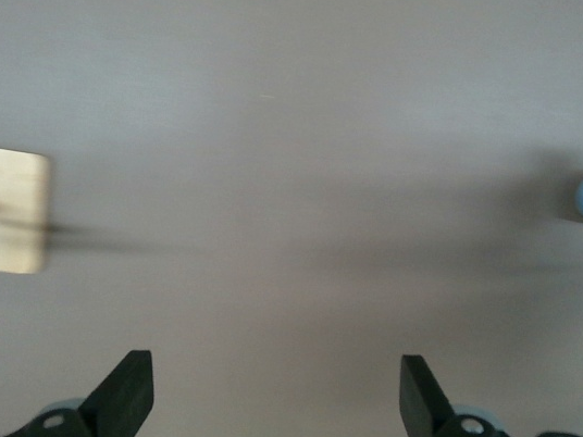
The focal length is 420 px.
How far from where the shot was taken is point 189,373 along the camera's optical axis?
626mm

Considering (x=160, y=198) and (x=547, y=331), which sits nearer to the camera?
(x=160, y=198)

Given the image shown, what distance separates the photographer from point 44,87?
0.538 metres

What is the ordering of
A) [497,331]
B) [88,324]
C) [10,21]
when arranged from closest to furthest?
[10,21] → [88,324] → [497,331]

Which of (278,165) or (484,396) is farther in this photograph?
(484,396)

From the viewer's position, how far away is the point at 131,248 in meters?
0.585

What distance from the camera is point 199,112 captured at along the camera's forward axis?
1.843 feet

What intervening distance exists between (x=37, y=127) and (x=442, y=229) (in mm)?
573

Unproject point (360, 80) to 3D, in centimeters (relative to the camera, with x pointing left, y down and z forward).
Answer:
(-9.5, -18.9, 57.5)

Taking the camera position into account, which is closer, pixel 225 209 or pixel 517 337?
pixel 225 209

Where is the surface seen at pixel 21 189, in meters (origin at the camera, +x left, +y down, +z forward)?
(0.348, -0.037, 0.548)

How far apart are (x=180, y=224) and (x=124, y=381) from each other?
0.468 m

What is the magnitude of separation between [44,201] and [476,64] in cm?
62.2

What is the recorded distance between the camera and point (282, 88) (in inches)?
22.30

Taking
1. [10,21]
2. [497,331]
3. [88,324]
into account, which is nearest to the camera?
[10,21]

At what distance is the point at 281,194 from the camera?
59.2 cm

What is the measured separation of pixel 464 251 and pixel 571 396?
33.9 cm

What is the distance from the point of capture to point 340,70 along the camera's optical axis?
1.869 ft

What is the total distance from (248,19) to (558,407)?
31.17 inches

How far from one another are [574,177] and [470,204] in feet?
0.569

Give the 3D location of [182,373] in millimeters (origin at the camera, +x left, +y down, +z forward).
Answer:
(161, 229, 625)

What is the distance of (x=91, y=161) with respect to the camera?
560 mm

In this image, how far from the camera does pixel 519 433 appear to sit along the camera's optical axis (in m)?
0.703
